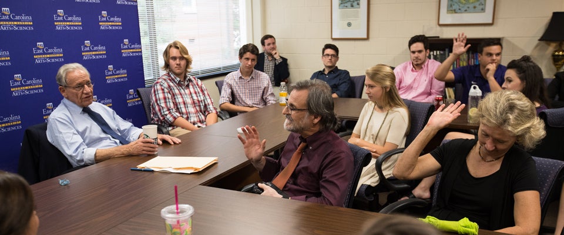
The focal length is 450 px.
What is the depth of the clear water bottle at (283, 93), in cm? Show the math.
Edge pixels: (284, 81), (282, 105)
Actual size ≈ 24.4 cm
Size in the image = √((284 - 282)² + (105 - 81)²) = 24 px
Distance = focal length · actual size / size in the image = 450 · 24.4 / 24 = 457.5 cm
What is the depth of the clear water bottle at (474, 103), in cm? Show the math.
Edge pixels: (475, 82), (472, 123)
Actual size ≈ 34.7 cm
Size in the image = √((475 - 472)² + (123 - 82)²) = 41 px
Distance = focal length · actual size / size in the image = 450 · 34.7 / 41 = 380.9 cm
